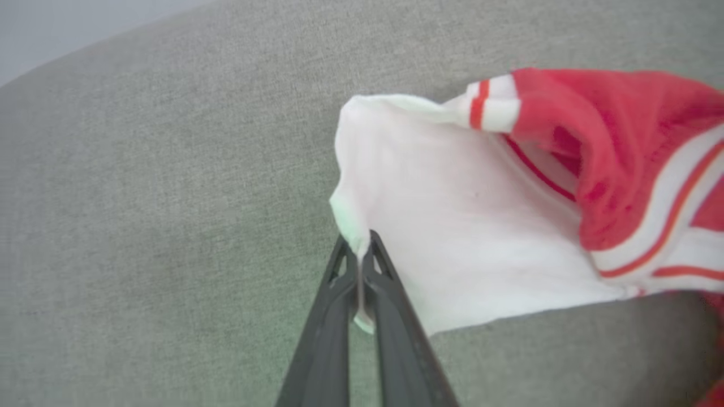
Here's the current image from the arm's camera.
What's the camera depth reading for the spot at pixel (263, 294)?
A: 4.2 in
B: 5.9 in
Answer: B
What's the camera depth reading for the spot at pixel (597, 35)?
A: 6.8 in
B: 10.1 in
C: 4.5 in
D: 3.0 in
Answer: A
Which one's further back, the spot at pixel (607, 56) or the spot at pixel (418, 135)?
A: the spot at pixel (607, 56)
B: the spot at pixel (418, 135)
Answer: A
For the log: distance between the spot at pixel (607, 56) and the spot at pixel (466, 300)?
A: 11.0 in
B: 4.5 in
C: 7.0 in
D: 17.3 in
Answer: C
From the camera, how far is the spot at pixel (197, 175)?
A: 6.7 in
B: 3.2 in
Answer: A
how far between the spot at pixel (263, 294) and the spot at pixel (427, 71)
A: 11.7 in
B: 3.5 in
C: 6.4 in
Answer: C
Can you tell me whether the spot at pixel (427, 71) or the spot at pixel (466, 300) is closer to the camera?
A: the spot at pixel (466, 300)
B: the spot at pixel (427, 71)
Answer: A
